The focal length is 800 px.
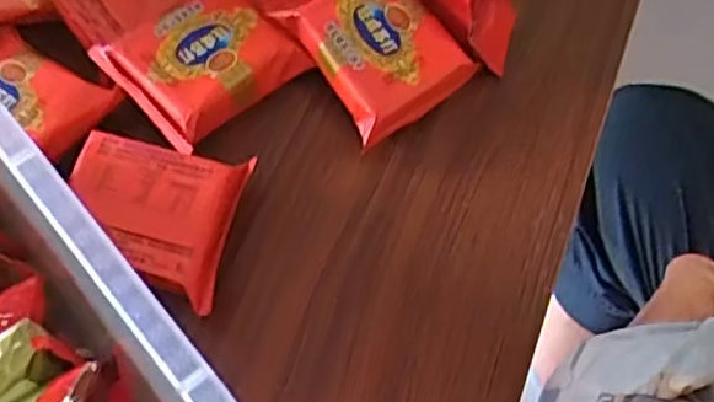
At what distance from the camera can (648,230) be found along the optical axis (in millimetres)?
514

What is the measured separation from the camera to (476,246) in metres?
0.345

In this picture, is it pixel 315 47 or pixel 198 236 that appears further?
pixel 315 47

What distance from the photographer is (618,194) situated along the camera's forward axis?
51.9 centimetres

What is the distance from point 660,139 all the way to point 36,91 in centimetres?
36.3

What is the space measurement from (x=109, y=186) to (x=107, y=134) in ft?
0.082

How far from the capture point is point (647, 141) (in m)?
0.502

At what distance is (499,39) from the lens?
0.376 m

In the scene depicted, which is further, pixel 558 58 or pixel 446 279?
pixel 558 58

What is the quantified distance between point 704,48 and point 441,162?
0.804 meters

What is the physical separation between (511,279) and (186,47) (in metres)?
0.179

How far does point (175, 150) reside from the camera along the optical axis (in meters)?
0.351

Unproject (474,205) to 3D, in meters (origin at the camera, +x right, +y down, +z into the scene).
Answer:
(0.053, 0.002, 0.352)

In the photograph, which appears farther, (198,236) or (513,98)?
(513,98)

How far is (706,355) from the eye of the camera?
0.274 m

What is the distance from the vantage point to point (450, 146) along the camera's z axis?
36.1cm

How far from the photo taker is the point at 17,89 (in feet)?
1.181

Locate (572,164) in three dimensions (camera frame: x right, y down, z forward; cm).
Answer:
(9.9, -1.7, 36.3)

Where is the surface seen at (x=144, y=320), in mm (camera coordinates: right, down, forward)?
(-49, 28, 186)

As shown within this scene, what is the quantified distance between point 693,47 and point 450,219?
0.798m
